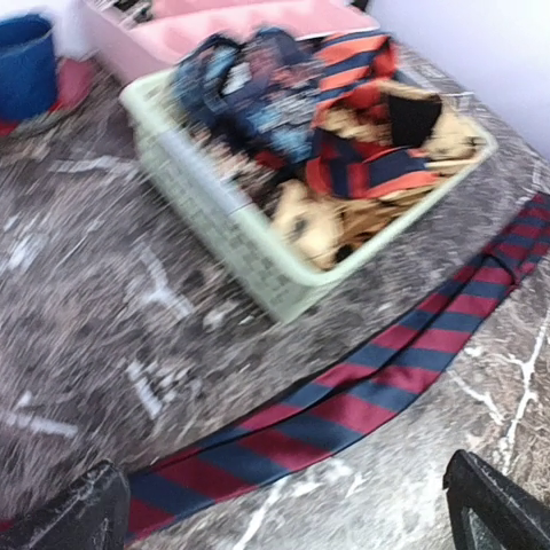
How far left or right should I steer the arm to line up with the navy-and-red fabric @ 359,394?

0.050 m right

How far left or right should I steer the arm to line up with the striped fabric @ 346,169?

0.045 m right

How far left or right should I steer the arm to line up with the pink divided tray @ 134,52?

0.142 m left

How far left or right should I steer the arm to line up with the basket @ 244,228?

0.022 m left

